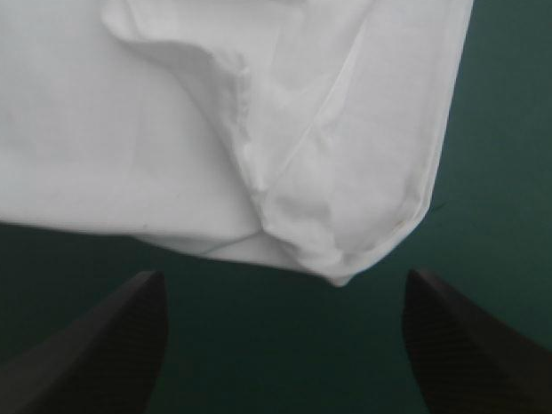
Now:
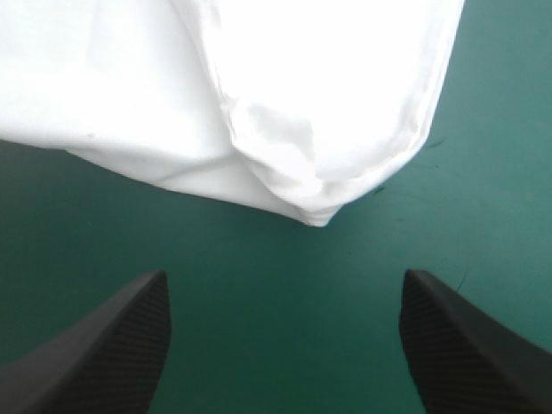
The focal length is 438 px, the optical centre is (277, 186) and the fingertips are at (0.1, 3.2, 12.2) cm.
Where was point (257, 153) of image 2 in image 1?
[285, 234]
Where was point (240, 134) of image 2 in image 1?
[270, 221]
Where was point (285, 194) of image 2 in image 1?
[311, 265]
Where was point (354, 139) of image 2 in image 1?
[366, 212]
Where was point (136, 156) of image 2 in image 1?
[183, 237]
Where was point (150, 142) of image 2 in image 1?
[193, 224]
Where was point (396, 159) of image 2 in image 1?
[403, 229]
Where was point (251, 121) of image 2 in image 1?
[277, 209]
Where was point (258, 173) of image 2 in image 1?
[287, 250]
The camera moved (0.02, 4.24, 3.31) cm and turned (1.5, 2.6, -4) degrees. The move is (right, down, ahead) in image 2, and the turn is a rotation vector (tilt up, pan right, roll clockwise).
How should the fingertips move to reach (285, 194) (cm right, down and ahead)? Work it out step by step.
In image 1: (311, 265)
Lens distortion: small
With the camera's turn undone = (311, 265) rotated by (-1.5, -2.6, 4) degrees = (285, 278)
Shift in y = 278 - 194 = 84 px
Pixels from centre = 278 - 186 = 92 px
Depth = (focal length * move down - pixels from centre * move ahead) / shift = (438 * 4.24 - 92 * 3.31) / 84 = (1857.12 - 304.52) / 84 = 1552.6 / 84 = 18.5 cm
Right of the camera = (x - centre x) * depth / focal length = (285 - 277) * 18.5 / 438 = 0.3 cm
Down from the camera = (y - centre y) * depth / focal length = (194 - 186) * 18.5 / 438 = 0.3 cm
Offset = (right, down, depth) - fingertips = (0.3, 0.3, 18.5) - (0.1, 3.2, 12.2) = (0.2, -2.9, 6.3) cm
If I closed now, would that point be between the fingertips? no
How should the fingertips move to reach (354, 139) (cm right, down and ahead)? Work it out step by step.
In image 1: (366, 212)
Lens distortion: small
With the camera's turn undone = (366, 212) rotated by (-1.5, -2.6, 4) degrees = (343, 229)
Shift in y = 229 - 139 = 90 px
Pixels from centre = 229 - 186 = 43 px
Depth = (focal length * move down - pixels from centre * move ahead) / shift = (438 * 4.24 - 43 * 3.31) / 90 = (1857.12 - 142.33) / 90 = 1714.79 / 90 = 19.1 cm
Right of the camera = (x - centre x) * depth / focal length = (354 - 277) * 19.1 / 438 = 3.4 cm
Down from the camera = (y - centre y) * depth / focal length = (139 - 186) * 19.1 / 438 = -2.0 cm
Offset = (right, down, depth) - fingertips = (3.4, -2.0, 19.1) - (0.1, 3.2, 12.2) = (3.3, -5.2, 6.9) cm
If I closed now, would that point be between the fingertips? no
